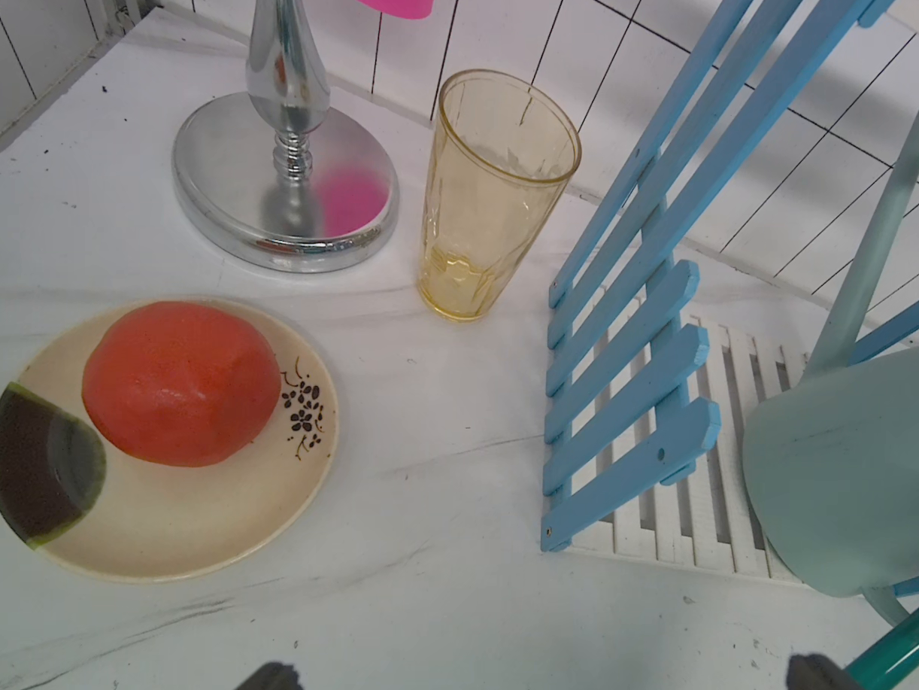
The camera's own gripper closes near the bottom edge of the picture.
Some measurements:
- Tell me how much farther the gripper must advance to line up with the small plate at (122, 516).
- 13.2 centimeters
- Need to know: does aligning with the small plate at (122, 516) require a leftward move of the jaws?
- yes
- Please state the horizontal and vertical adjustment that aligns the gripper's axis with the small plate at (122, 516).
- 19.5 centimeters to the left, 7.5 centimeters down
